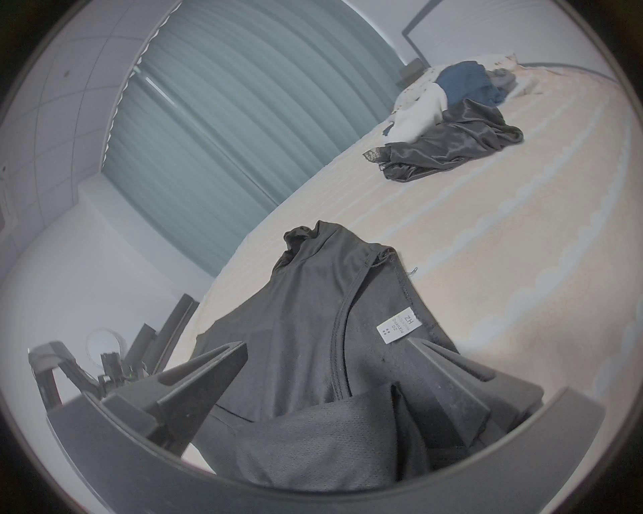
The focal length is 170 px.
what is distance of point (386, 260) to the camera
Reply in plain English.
Close to 17.7 centimetres.
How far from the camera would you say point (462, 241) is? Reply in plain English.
Depth: 13.0 centimetres.
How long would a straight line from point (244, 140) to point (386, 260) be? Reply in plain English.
Somewhere around 173.1 centimetres.
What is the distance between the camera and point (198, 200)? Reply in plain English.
Somewhere near 166.8 centimetres.
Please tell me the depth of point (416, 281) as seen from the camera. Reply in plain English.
Roughly 14.3 centimetres from the viewpoint.
